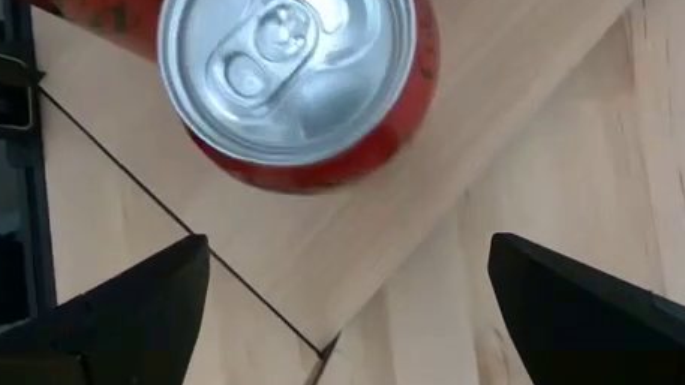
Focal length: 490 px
I want the one farther from the camera, the spot at pixel (405, 56) or the spot at pixel (643, 186).
[A] the spot at pixel (643, 186)
[B] the spot at pixel (405, 56)
[A]
Depth of the spot at pixel (640, 27) from the viewer?
[A] 0.617 m
[B] 0.386 m
[C] 0.242 m
[D] 0.985 m
[C]
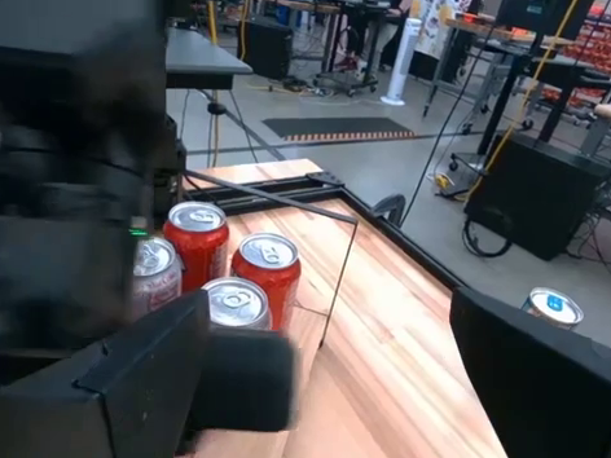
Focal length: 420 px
I want the one farther from the camera, the spot at pixel (411, 88) or the spot at pixel (568, 31).
[A] the spot at pixel (411, 88)
[B] the spot at pixel (568, 31)
[A]
Depth of the spot at pixel (571, 73) from the viewer?
[A] 8.282 m
[B] 2.619 m
[C] 5.643 m
[D] 3.845 m
[B]
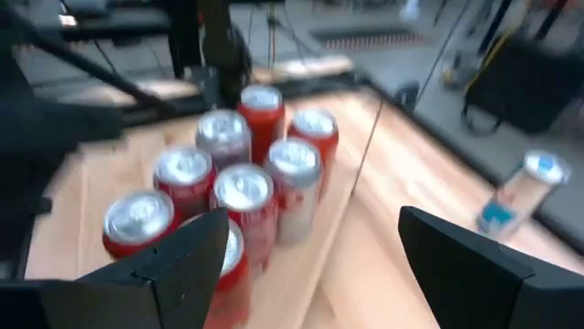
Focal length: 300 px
I want the one farther from the camera, the spot at pixel (454, 270) or the spot at pixel (523, 132).
[A] the spot at pixel (523, 132)
[B] the spot at pixel (454, 270)
[A]
Depth of the spot at pixel (367, 171) from the viewer?
[A] 0.055 m
[B] 0.256 m
[C] 0.119 m
[D] 0.551 m
[D]
